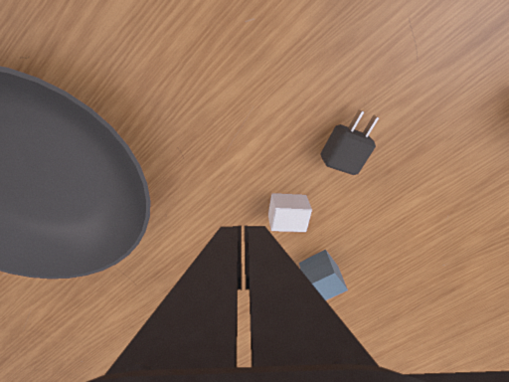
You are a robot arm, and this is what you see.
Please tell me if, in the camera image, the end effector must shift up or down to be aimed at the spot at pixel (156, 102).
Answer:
Up
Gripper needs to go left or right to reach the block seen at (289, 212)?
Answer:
Right
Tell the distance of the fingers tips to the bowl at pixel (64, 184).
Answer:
~18.7 centimetres
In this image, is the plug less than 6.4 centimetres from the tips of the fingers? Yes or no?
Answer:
No
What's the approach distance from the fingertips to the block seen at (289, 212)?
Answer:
~11.2 centimetres
